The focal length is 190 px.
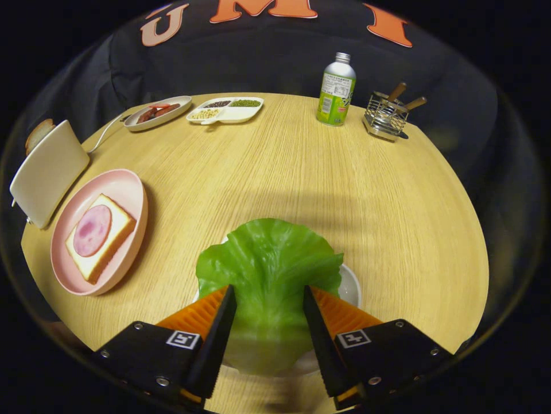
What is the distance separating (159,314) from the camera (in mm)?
132

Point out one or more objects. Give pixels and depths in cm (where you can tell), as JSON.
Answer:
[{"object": "leafy greens", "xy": [267, 261]}, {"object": "pink oval plate", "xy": [125, 184], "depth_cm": 21.6}, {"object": "wire caddy", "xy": [385, 115]}, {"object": "metal-capped bottle", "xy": [335, 89], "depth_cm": 26.8}, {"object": "smooth cream toaster", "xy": [48, 172]}, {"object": "small white tray", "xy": [351, 284]}]

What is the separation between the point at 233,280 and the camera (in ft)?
0.452

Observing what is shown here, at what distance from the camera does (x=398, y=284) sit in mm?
159

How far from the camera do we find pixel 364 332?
0.063m

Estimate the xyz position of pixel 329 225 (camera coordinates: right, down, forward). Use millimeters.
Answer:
(59, 23, 202)

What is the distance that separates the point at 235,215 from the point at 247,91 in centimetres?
62.0

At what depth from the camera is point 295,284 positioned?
0.137 meters

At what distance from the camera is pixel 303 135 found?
0.996 ft

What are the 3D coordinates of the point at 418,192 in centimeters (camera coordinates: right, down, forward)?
(22.7, -2.8, 23.5)

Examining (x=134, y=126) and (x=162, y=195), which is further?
(x=134, y=126)

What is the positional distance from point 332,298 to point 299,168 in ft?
0.634

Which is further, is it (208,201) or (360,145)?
(360,145)

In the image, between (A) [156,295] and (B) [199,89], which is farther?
(B) [199,89]

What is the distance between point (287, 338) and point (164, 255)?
0.512ft

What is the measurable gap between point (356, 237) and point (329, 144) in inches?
7.28

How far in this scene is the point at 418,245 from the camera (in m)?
0.184

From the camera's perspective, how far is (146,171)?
0.840ft
